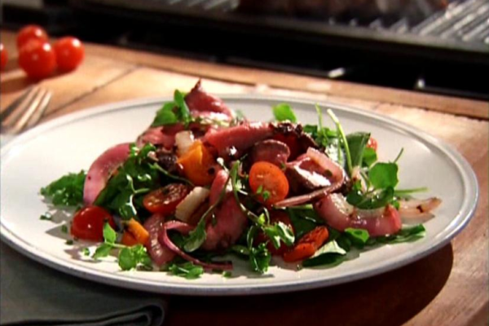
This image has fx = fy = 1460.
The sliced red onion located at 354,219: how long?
5.1 cm

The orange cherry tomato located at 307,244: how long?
3.0 cm

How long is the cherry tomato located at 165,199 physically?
2.8 cm

